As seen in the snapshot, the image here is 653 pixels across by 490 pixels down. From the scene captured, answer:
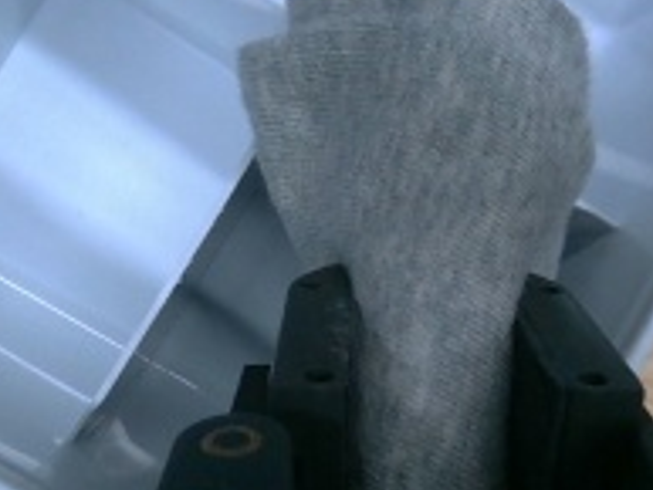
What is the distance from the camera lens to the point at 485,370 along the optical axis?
0.280 feet

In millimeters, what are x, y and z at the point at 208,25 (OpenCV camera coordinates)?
(-24, -44, 154)

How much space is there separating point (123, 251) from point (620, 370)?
0.12 metres

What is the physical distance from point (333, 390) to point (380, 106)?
0.04 m

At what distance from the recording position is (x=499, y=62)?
3.42 inches

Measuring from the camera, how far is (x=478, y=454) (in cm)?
8.4

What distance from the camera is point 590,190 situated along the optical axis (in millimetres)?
146

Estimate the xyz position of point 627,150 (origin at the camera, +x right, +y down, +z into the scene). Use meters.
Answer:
(0.058, -0.018, 0.141)

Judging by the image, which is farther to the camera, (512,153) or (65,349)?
(65,349)

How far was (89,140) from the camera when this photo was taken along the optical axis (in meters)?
0.17

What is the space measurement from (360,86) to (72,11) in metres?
0.10

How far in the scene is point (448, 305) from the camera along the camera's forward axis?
8.6cm

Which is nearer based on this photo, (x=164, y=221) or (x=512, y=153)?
(x=512, y=153)

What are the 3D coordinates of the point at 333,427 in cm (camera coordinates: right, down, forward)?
(0.1, 1.8, 7.2)

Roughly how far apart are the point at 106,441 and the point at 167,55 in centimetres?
8.9

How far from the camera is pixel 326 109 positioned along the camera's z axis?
9.6 centimetres

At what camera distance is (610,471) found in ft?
0.23

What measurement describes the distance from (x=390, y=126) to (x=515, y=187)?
0.02 metres

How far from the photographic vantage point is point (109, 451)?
0.546 feet

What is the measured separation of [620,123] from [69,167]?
0.12 m

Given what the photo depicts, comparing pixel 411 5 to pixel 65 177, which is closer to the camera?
pixel 411 5
